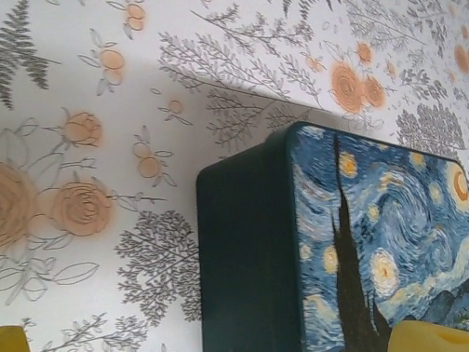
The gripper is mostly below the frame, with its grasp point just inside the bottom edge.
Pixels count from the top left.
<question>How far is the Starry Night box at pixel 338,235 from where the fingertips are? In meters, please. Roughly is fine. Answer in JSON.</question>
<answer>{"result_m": 0.09}</answer>
